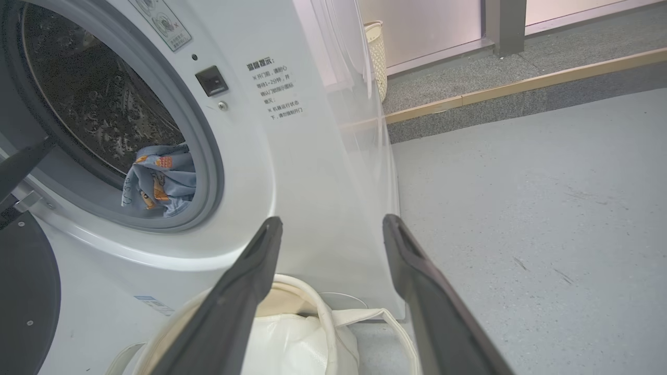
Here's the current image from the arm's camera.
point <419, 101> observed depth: 864 millimeters
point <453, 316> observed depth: 66 millimeters
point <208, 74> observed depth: 223 millimeters
